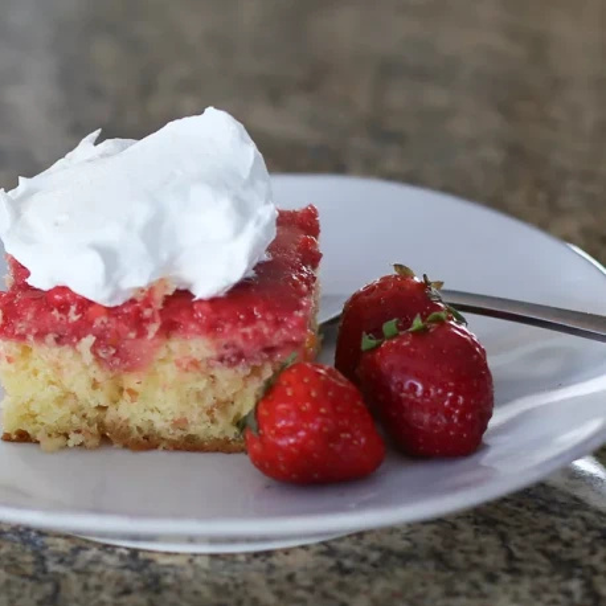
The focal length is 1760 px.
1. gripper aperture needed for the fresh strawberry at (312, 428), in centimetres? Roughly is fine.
A gripper closing on the fresh strawberry at (312, 428) needs an opening of about 3 cm.
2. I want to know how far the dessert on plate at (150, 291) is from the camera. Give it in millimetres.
The camera is separated from the dessert on plate at (150, 291) by 396 mm.
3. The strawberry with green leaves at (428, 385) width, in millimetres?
The real-world width of the strawberry with green leaves at (428, 385) is close to 34 mm.
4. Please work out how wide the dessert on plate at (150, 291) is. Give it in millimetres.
The dessert on plate at (150, 291) measures 73 mm across.
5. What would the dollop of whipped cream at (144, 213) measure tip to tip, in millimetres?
Physically, the dollop of whipped cream at (144, 213) is about 62 mm in length.
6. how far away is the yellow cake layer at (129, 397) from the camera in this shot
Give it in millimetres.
The yellow cake layer at (129, 397) is at a depth of 409 mm.
